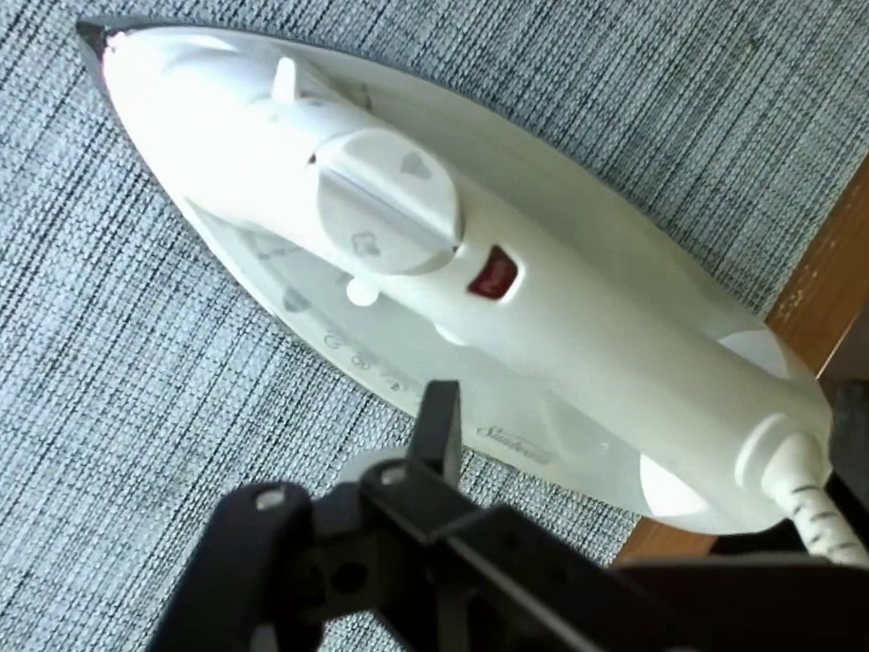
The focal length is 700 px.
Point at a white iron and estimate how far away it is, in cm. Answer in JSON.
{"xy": [440, 251], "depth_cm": 14.8}
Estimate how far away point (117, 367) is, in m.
0.243
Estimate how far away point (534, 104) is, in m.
0.270
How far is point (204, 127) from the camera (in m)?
0.172
